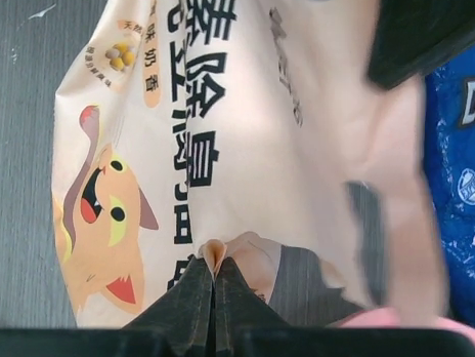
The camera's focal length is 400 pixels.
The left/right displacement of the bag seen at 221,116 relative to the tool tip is 0.3 cm right.
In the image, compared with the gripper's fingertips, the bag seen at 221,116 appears higher.
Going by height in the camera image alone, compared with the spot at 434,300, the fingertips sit higher.
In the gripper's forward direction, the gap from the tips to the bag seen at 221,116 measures 2.6 cm.
